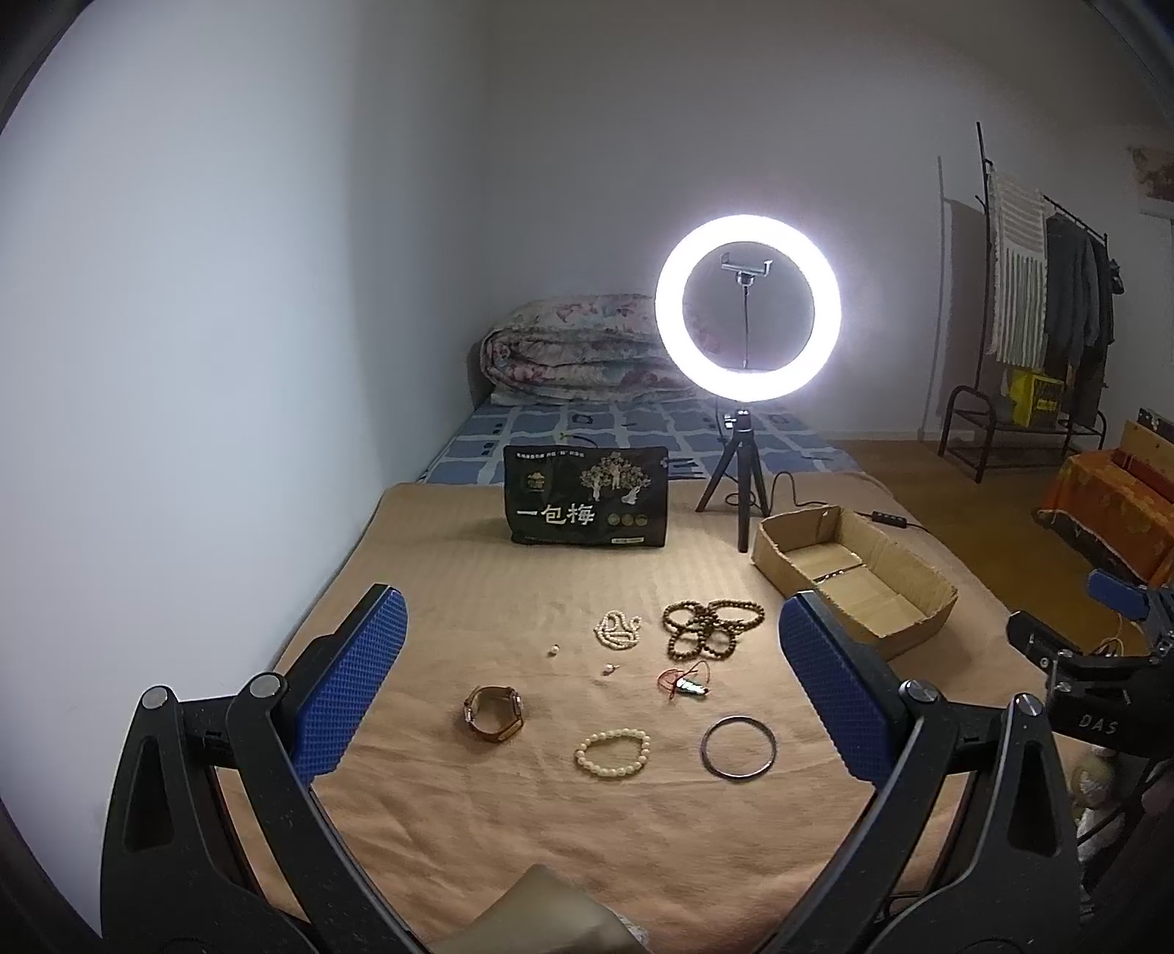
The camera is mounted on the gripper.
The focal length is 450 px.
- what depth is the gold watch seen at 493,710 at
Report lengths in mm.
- About 382 mm from the camera.
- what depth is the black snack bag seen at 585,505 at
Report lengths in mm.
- About 643 mm from the camera.
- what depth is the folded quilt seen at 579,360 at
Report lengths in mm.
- About 1355 mm from the camera.
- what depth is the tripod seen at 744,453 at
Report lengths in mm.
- About 640 mm from the camera.
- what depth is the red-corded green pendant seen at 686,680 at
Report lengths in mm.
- About 412 mm from the camera.
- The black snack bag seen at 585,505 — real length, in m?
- 0.235 m or so.
